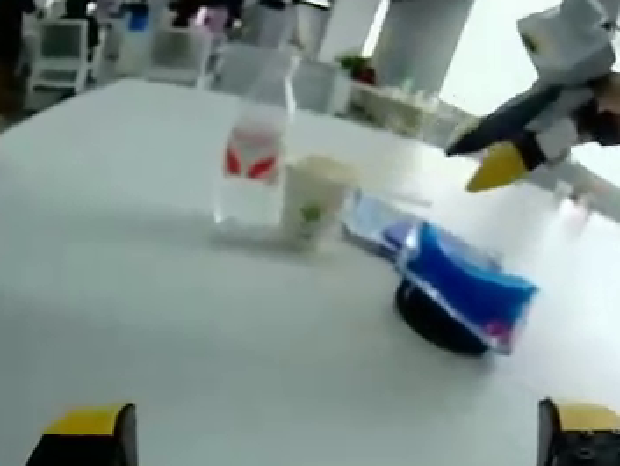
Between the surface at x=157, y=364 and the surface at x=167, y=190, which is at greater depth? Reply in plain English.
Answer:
Of the two, the surface at x=157, y=364 and the surface at x=167, y=190, the farther is the surface at x=167, y=190.
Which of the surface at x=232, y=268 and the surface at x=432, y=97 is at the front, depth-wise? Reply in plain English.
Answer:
Checking the surface at x=232, y=268 against the surface at x=432, y=97, the one with less depth is the surface at x=232, y=268.
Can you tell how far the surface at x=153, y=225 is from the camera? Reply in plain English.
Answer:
Along the camera's viewing axis, the surface at x=153, y=225 is 33.2 cm out.
